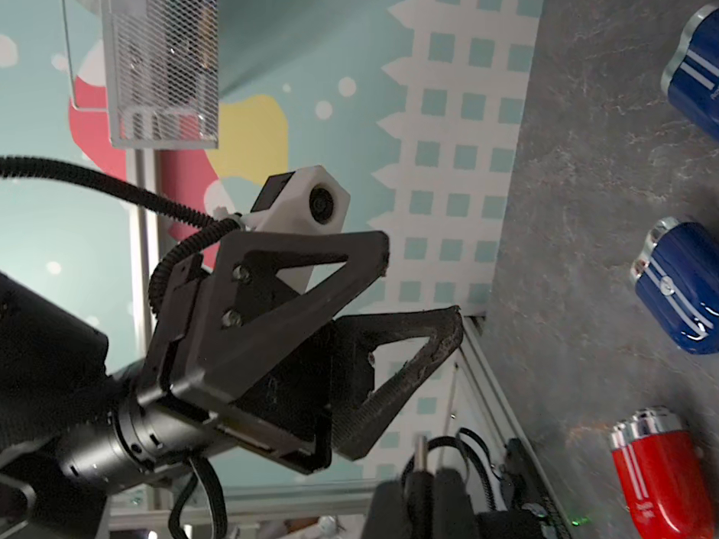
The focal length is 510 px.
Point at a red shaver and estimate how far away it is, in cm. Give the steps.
Pixel: (655, 458)
Opposite edges: (624, 492), (700, 469)
Apparent size = sqrt((700 - 624)^2 + (492 - 469)^2) = 79 px
True size ≈ 4.6 cm
Distance = focal length * true size / apparent size = 510 * 4.6 / 79 = 29.7 cm
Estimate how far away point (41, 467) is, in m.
0.248
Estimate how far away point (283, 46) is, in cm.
58.3
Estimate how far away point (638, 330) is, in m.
0.369
